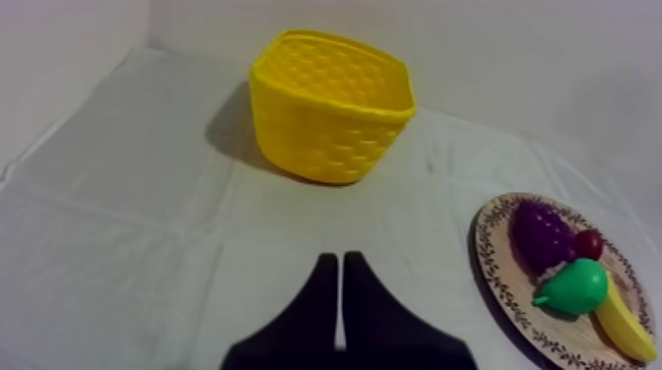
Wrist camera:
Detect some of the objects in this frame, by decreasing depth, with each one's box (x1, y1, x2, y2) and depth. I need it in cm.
1. red toy fruit: [572, 229, 603, 261]; 42.9 cm
2. purple toy grapes: [512, 201, 575, 276]; 40.9 cm
3. yellow plastic basket: [250, 31, 416, 184]; 37.4 cm
4. green toy pear: [533, 258, 608, 315]; 34.9 cm
5. yellow toy banana: [594, 274, 657, 362]; 34.1 cm
6. round patterned plate: [475, 193, 654, 370]; 34.0 cm

